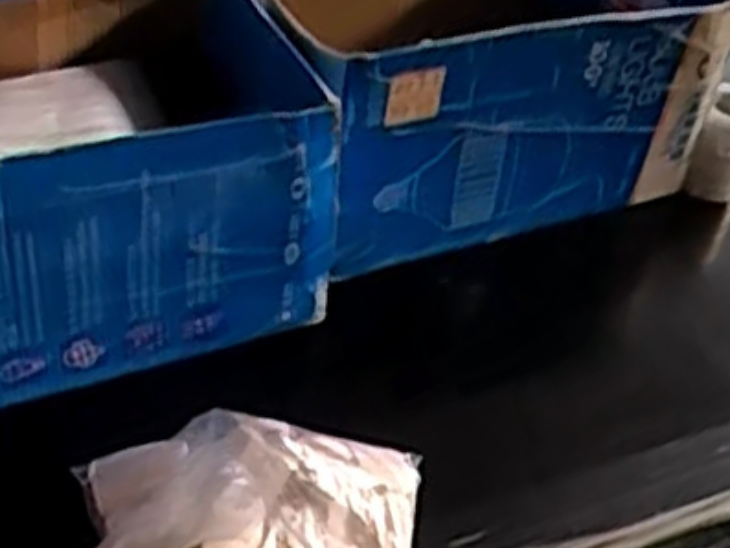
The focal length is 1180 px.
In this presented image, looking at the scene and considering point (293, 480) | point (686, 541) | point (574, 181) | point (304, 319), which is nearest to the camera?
point (293, 480)

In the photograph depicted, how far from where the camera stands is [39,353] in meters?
0.61

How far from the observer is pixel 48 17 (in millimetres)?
664

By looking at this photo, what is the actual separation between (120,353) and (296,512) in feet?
0.53

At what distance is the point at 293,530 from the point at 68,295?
175mm

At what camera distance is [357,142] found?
2.186 feet

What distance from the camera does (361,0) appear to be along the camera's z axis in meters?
0.80

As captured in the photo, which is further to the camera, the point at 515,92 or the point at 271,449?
the point at 515,92

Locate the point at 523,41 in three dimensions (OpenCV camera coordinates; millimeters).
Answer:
(90, -132, 671)

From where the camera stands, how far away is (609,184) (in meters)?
0.78

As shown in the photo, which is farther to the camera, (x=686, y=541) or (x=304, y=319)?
(x=304, y=319)

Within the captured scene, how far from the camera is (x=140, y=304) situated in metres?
0.62

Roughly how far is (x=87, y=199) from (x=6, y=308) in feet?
0.23

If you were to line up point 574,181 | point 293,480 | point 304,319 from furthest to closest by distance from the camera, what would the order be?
1. point 574,181
2. point 304,319
3. point 293,480

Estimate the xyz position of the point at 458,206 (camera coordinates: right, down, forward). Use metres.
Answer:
(0.058, -0.042, 0.734)

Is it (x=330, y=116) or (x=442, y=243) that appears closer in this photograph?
(x=330, y=116)

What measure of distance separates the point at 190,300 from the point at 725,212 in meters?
0.40

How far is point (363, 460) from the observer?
0.57 metres

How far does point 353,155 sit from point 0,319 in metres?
0.21

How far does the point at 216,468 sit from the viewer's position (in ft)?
1.81

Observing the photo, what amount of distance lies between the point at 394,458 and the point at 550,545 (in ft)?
0.29

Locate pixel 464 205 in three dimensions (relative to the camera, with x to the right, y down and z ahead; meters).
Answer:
(0.061, -0.043, 0.735)

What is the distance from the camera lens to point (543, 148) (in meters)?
0.73
